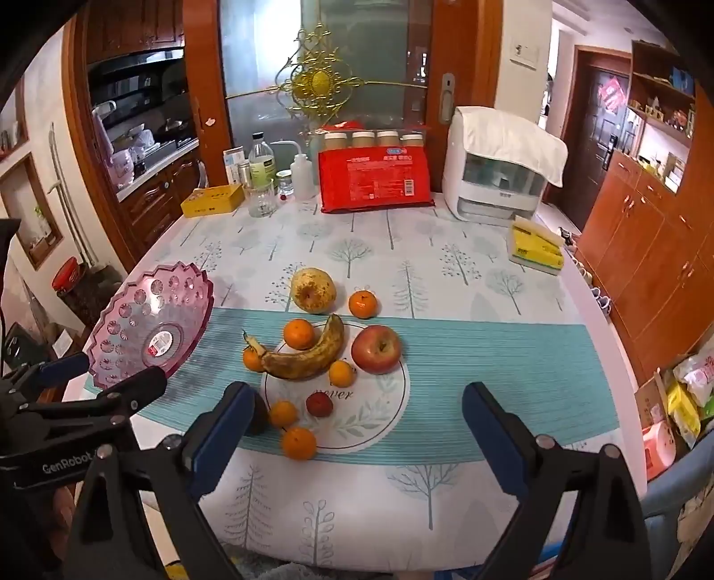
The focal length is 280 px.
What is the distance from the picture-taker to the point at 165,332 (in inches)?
15.75

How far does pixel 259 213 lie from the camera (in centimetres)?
64.8

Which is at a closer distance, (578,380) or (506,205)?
(578,380)

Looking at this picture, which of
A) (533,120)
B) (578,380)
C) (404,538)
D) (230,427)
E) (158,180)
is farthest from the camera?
(158,180)

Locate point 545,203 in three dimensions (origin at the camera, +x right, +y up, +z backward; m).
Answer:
(2.152, 1.186, -2.424)

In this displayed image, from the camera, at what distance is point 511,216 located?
0.61m

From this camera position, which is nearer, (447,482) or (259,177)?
(447,482)

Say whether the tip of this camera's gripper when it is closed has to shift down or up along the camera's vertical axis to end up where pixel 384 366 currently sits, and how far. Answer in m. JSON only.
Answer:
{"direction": "down", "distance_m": 0.039}

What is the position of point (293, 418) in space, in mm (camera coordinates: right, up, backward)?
(-79, -136, -308)

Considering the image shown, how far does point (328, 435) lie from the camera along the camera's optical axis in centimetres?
31.0

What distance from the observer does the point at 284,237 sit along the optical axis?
584mm

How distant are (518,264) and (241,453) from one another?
63.1 centimetres

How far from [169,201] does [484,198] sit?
1.77 meters

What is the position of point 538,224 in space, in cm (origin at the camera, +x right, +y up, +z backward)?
(41.2, 18.8, -50.2)

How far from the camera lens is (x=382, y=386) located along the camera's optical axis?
35.7 centimetres

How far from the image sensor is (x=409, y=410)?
33.2 centimetres

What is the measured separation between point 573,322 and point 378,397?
424 millimetres

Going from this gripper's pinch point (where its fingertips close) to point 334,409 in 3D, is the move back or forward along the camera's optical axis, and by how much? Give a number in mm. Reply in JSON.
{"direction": "forward", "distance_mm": 205}

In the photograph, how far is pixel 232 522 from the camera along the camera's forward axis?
0.731ft

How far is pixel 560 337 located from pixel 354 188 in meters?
0.55

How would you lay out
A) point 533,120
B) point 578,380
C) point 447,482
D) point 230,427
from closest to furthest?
point 230,427, point 447,482, point 578,380, point 533,120

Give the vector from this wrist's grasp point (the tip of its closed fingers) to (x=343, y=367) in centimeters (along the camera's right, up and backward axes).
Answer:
(-1.9, -4.2, -21.5)

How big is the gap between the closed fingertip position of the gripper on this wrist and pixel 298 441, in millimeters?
196

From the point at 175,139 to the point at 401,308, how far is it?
7.079 ft

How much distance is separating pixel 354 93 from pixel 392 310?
62.4 cm

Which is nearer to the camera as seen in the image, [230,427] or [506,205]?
[230,427]

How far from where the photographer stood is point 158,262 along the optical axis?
1.778ft
